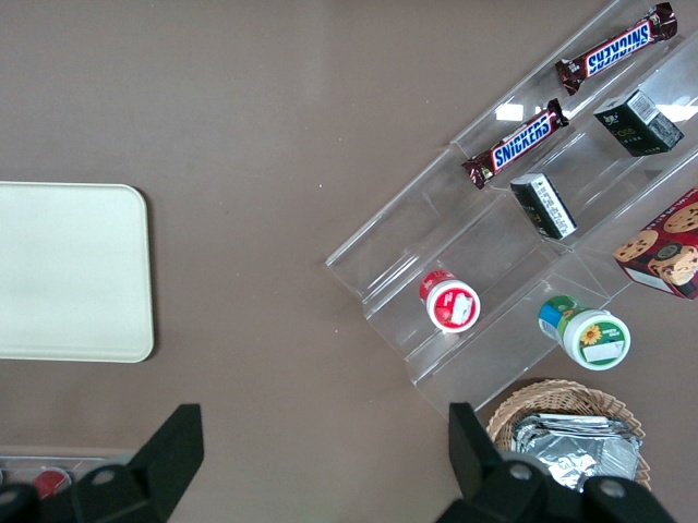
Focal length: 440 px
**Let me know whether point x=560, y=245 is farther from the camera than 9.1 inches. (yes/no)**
yes

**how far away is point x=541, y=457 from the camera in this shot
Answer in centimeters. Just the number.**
60.6

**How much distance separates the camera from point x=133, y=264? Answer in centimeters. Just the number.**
62.0

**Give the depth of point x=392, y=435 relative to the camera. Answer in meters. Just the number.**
0.655

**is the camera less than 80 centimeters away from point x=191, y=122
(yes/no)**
yes

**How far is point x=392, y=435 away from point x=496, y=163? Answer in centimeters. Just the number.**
42.1

